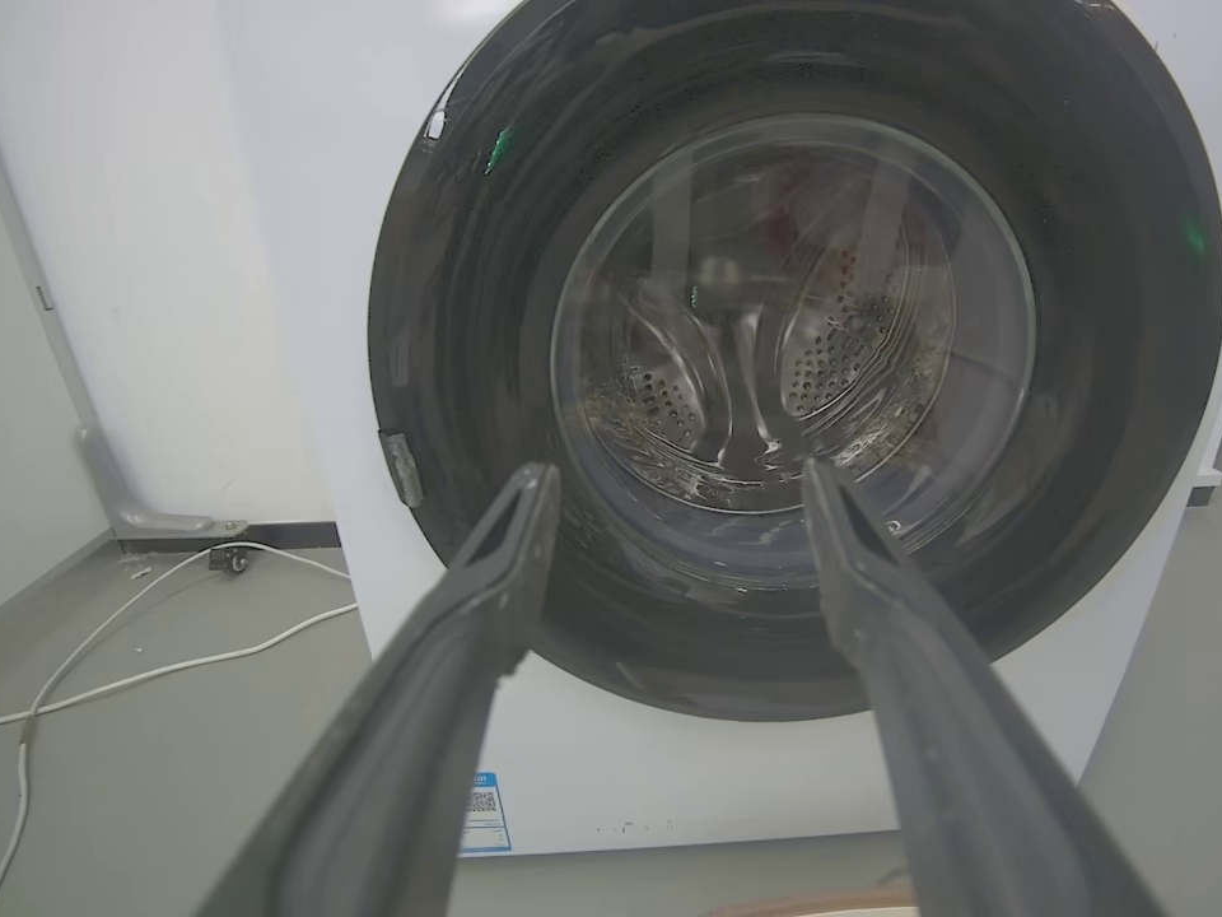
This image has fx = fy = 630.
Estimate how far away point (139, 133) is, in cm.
82.2
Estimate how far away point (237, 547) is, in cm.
107.6
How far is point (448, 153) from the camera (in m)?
0.31
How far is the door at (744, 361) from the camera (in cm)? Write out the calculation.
Real size ≈ 49.3 cm
Edges: (369, 361), (1216, 361)
Size in pixels = 1216 − 369 = 847 px
Depth = focal length × real size ÷ size in pixels = 630 × 49.3 ÷ 847 = 36.7 cm
